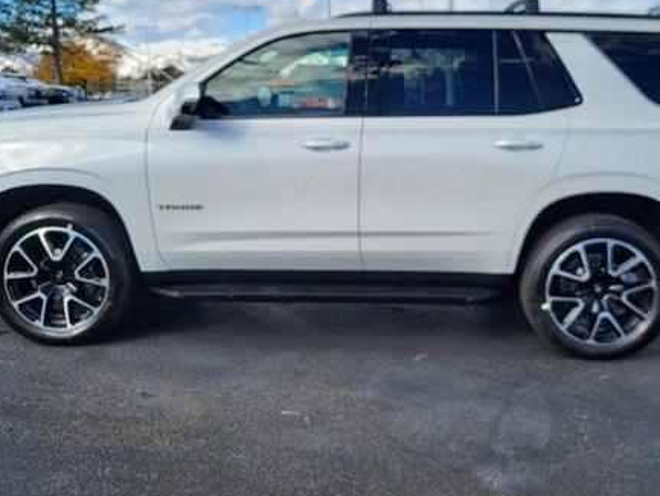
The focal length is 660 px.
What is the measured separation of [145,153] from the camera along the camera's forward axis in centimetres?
365

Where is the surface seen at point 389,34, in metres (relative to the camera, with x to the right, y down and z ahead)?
(0.33, -1.19, 3.62)

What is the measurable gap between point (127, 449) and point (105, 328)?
118cm

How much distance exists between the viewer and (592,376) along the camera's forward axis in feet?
11.6

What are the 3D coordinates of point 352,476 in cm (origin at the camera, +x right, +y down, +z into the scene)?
(9, 90, 269)

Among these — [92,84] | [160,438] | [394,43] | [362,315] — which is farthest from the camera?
[92,84]

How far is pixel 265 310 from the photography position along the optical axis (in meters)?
4.57

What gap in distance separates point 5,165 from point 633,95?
345cm

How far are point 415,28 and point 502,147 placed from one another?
2.71 ft

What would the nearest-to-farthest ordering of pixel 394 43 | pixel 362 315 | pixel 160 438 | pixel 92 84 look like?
pixel 160 438 → pixel 394 43 → pixel 362 315 → pixel 92 84

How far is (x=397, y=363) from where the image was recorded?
372 cm

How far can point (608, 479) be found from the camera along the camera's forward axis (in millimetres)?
2656

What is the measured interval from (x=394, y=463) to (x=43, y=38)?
49335 mm

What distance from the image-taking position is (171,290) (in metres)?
3.84

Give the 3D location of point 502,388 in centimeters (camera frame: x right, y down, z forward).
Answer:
(88, 71, 342)

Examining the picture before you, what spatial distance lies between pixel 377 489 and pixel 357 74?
2129mm

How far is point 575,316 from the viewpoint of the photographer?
3637 mm

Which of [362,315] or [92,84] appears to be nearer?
[362,315]

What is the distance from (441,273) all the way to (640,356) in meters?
1.25

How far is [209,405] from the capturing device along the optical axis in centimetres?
328

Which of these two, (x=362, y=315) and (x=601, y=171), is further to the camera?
(x=362, y=315)

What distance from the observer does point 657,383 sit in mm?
3452
